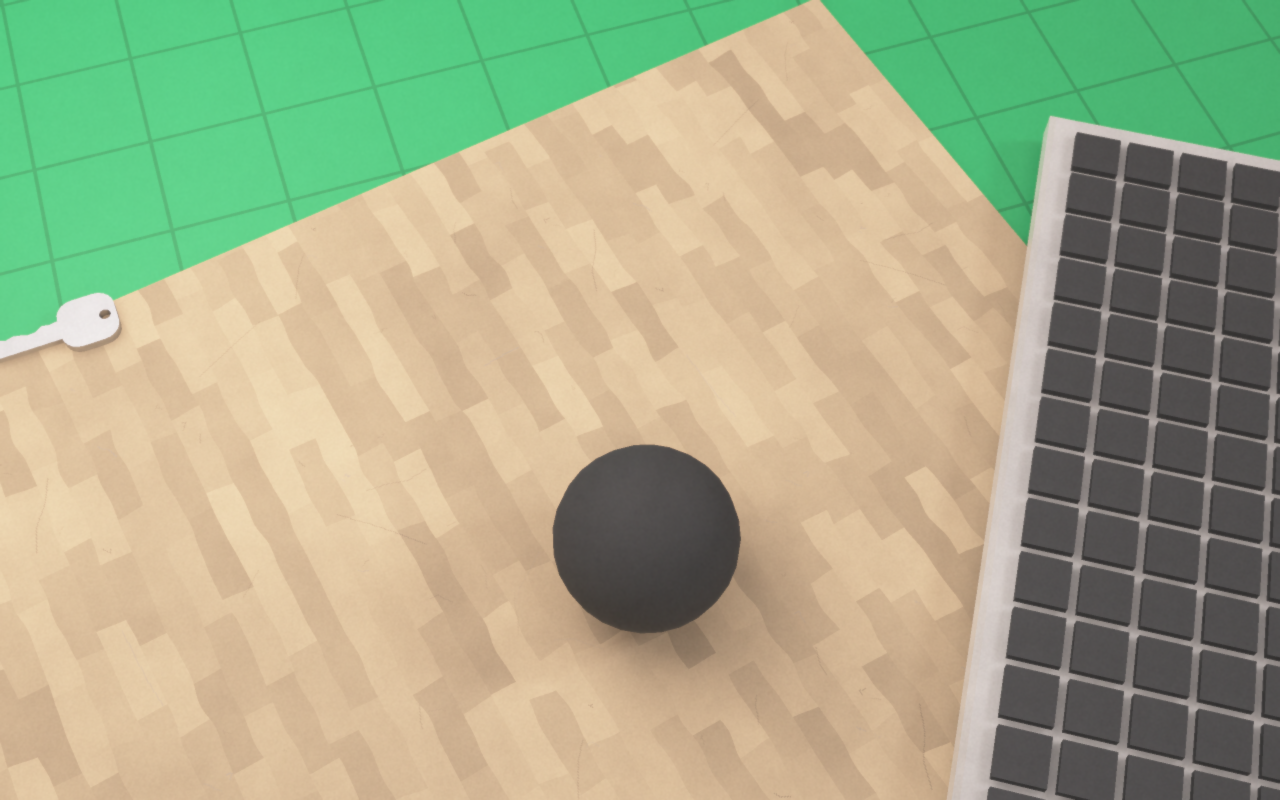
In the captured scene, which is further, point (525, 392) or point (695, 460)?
point (525, 392)

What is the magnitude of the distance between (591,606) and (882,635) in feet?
0.313

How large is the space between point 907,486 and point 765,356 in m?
0.067

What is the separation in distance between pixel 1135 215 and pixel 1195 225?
2.1 cm

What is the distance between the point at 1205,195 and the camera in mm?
563

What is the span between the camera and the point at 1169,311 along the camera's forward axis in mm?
536

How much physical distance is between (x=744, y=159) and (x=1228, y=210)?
0.173 m

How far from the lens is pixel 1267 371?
525 mm

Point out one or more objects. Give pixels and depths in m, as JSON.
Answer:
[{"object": "key", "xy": [70, 328], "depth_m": 0.541}]

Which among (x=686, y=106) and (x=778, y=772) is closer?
(x=778, y=772)

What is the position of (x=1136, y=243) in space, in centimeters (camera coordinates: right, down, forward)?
(17.2, -5.4, 55.0)

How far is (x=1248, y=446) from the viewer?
0.511 m

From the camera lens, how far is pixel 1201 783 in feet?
1.496

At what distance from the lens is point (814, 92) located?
60.3cm

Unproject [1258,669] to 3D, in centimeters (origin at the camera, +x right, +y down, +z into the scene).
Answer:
(18.6, 8.1, 47.7)

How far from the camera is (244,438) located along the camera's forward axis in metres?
0.525

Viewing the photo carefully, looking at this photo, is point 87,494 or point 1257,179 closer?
point 87,494

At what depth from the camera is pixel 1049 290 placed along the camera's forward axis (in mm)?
543
